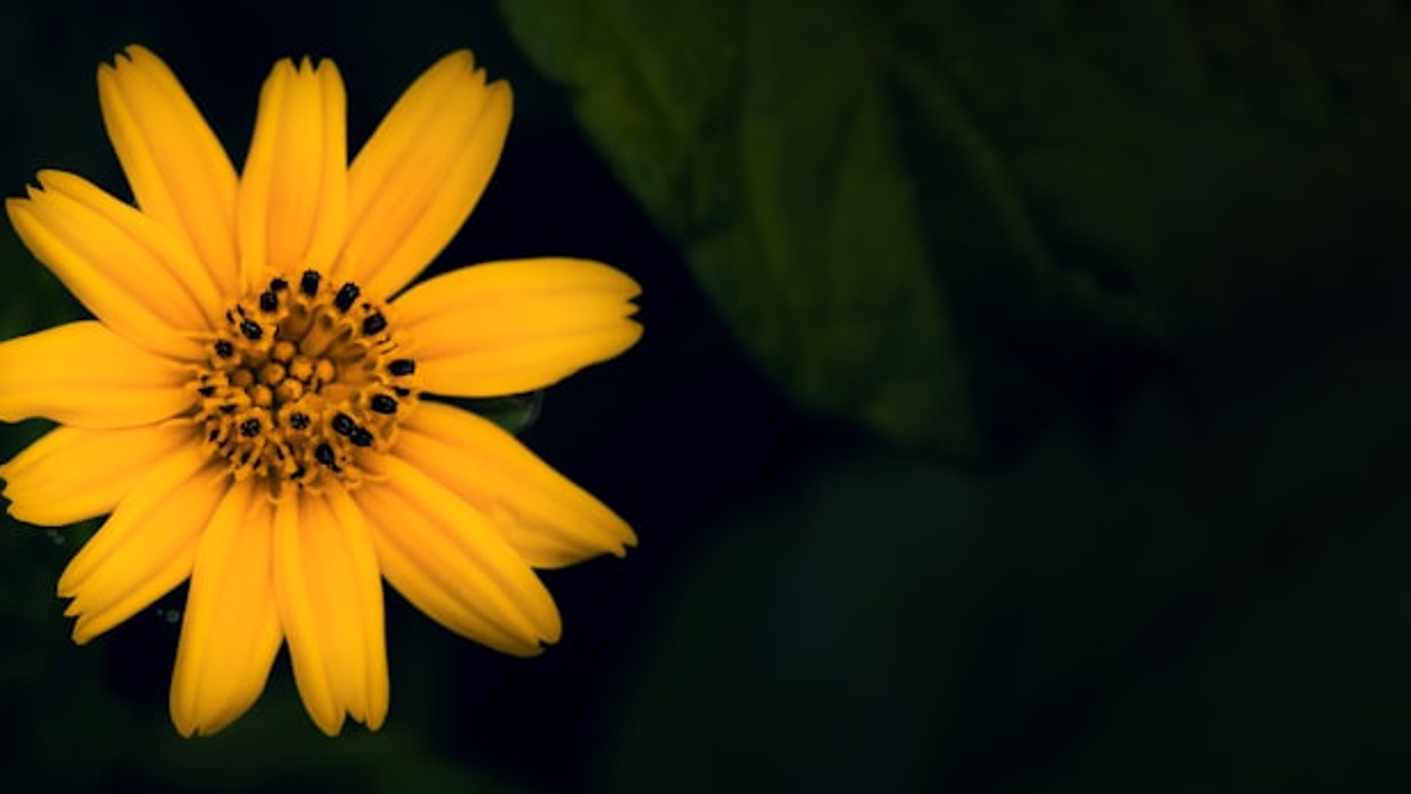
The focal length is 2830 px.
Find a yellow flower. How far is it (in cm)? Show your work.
Position in the image: (296, 390)
Endpoints: (138, 46), (378, 726)
Apparent size = √((378 − 138)² + (726 − 46)²) = 721 px
Real size ≈ 2.6 cm
Depth = focal length × real size ÷ apparent size = 2830 × 2.6 ÷ 721 = 10.2 cm
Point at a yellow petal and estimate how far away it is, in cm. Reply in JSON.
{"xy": [227, 616], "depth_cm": 10.0}
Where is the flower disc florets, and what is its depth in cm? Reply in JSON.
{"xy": [303, 383], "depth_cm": 10.6}
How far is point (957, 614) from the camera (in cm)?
13.4
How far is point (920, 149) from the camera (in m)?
0.109
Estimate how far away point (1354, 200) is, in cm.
12.6
